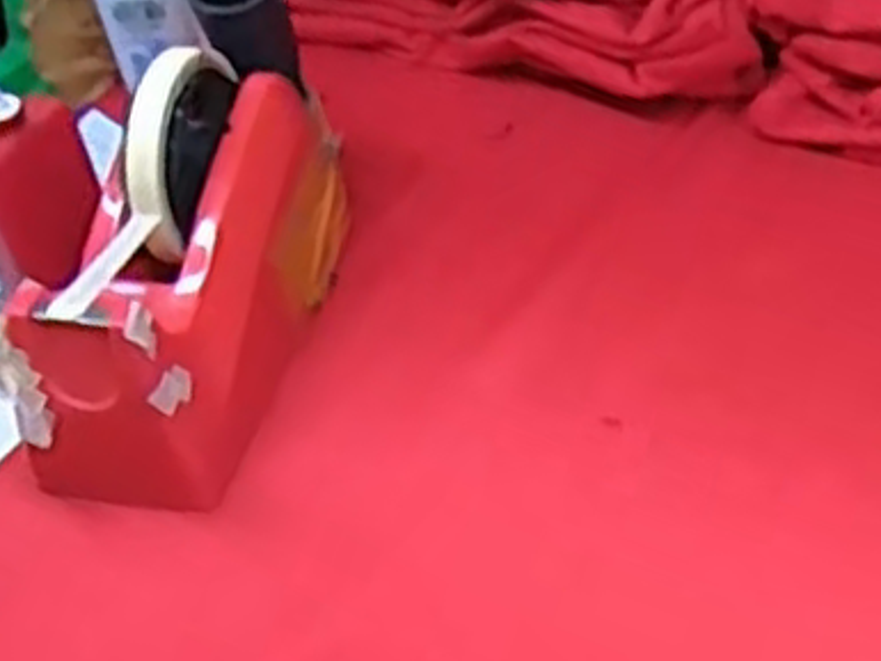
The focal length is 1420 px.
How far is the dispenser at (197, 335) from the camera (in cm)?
58.4
